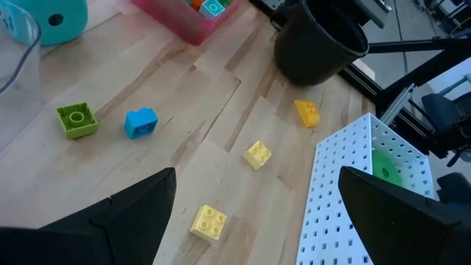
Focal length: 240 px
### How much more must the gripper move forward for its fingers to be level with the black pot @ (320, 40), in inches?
Something like 14.4 in.

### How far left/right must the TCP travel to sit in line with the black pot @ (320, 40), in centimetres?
Best guess: 13.9 cm right.

